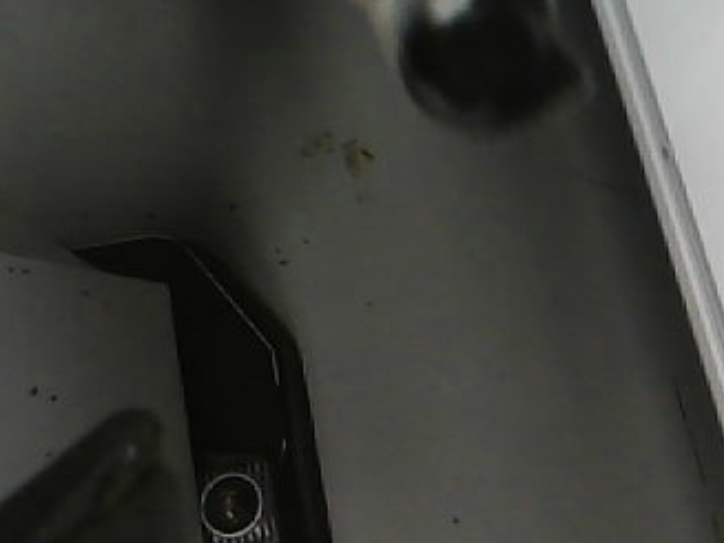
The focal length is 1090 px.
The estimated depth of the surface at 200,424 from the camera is 37.6 inches.
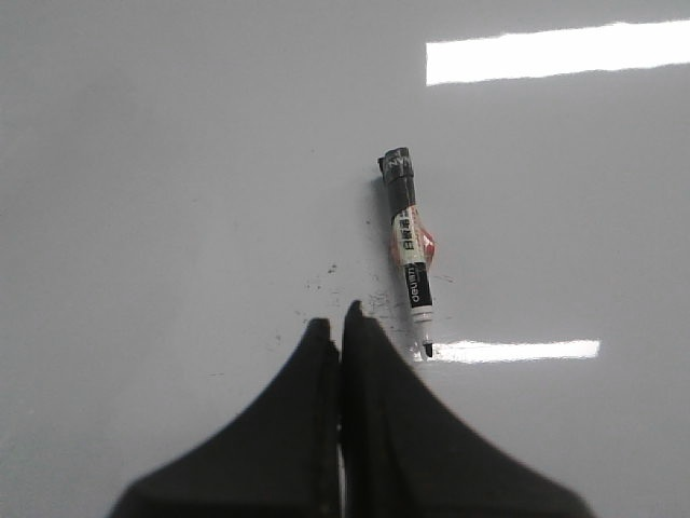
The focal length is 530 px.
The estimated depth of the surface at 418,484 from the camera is 2.4 inches.
